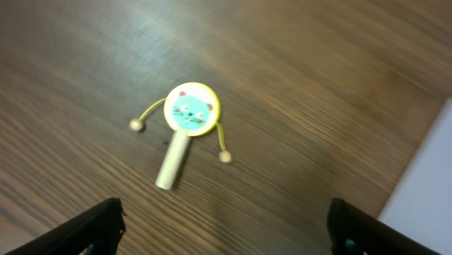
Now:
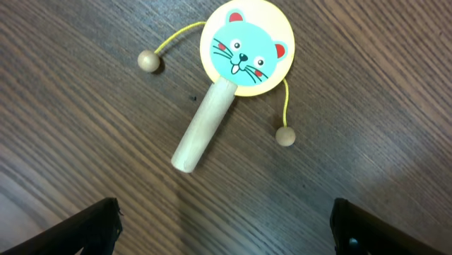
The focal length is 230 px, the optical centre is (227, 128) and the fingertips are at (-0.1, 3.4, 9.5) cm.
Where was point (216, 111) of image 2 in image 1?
[179, 147]
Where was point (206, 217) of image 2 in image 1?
[186, 226]
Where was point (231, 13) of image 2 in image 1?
[179, 91]
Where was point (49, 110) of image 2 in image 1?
[72, 165]
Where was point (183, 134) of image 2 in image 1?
[161, 165]
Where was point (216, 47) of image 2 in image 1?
[174, 110]
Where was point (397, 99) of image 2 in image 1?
[287, 123]
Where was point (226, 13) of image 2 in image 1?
[177, 92]
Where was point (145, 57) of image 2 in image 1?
[134, 122]
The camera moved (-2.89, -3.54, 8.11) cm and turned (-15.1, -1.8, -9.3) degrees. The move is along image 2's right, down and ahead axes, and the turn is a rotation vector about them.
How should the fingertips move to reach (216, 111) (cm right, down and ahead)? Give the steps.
Match in image 1: (179, 147)
Lens distortion: small
Corrected for the turn = (179, 147) rotated by (15.1, 1.8, 9.3) degrees = (188, 79)
Shift in y = 79 - 111 = -32 px
Pixels from centre = 79 - 128 = -49 px
Depth = (focal length * move down - pixels from centre * move ahead) / shift = (230 * (-3.54) - (-49) * 8.11) / (-32) = (-814.2 - (-397.39)) / (-32) = -416.81 / (-32) = 13.0 cm
Right of the camera = (x - centre x) * depth / focal length = (216 - 227) * 13.0 / 230 = -0.6 cm
Down from the camera = (y - centre y) * depth / focal length = (111 - 128) * 13.0 / 230 = -1.0 cm
Offset = (right, down, depth) - fingertips = (-0.6, -1.0, 13.0) - (-0.1, 3.4, 9.5) = (-0.5, -4.4, 3.5) cm
Between the fingers? no
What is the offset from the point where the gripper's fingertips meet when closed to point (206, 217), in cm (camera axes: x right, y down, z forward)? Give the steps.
Match in image 1: (186, 226)
Lens distortion: small
Corrected for the turn = (186, 226) rotated by (15.1, 1.8, 9.3) degrees = (186, 154)
Shift in y = 154 - 217 = -63 px
Pixels from centre = 154 - 128 = 26 px
Depth = (focal length * move down - pixels from centre * move ahead) / shift = (230 * (-3.54) - 26 * 8.11) / (-63) = (-814.2 - 210.86) / (-63) = -1025.06 / (-63) = 16.3 cm
Right of the camera = (x - centre x) * depth / focal length = (206 - 227) * 16.3 / 230 = -1.5 cm
Down from the camera = (y - centre y) * depth / focal length = (217 - 128) * 16.3 / 230 = 6.3 cm
Offset = (right, down, depth) - fingertips = (-1.5, 6.3, 16.3) - (-0.1, 3.4, 9.5) = (-1.4, 2.9, 6.8) cm
Between the fingers? no
